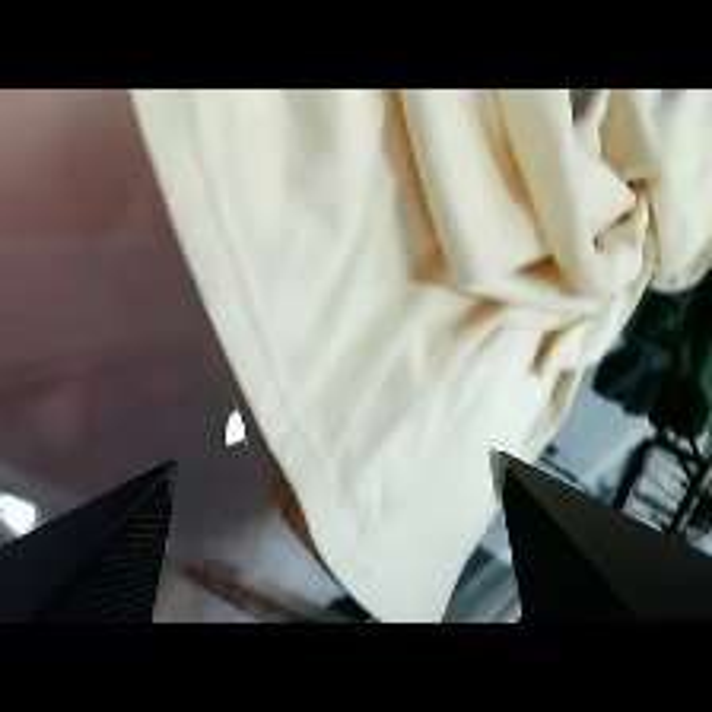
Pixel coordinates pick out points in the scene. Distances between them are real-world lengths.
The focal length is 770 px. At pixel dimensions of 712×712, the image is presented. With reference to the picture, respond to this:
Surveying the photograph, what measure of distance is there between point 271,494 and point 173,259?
12.5cm

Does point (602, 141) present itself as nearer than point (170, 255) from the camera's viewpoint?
No

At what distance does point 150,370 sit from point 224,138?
66mm

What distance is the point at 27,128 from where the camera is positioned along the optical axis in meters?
0.150

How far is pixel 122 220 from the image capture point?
6.99 inches

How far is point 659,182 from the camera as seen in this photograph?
0.418m

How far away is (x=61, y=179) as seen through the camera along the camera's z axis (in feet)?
0.527

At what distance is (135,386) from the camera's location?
8.16 inches

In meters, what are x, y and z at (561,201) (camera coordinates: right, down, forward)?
(0.092, -0.067, 0.306)

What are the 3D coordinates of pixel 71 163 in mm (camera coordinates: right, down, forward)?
(-55, -43, 161)

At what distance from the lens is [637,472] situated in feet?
3.682

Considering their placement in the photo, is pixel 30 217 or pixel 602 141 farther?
pixel 602 141

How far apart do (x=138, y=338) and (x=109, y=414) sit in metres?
0.023

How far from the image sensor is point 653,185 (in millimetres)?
419

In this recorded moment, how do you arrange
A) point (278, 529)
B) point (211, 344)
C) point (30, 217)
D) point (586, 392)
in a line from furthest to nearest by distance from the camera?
point (586, 392) > point (278, 529) > point (211, 344) > point (30, 217)

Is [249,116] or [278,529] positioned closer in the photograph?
[249,116]

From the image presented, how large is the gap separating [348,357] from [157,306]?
0.095 meters

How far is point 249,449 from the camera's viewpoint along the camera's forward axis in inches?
10.45

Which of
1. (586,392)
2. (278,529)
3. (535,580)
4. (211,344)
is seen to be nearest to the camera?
(535,580)

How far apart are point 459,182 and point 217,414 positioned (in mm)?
113

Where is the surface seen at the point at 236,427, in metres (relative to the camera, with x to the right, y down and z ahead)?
(-0.031, 0.020, 0.253)

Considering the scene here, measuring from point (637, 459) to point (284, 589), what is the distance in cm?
90.3

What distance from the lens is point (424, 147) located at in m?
0.242
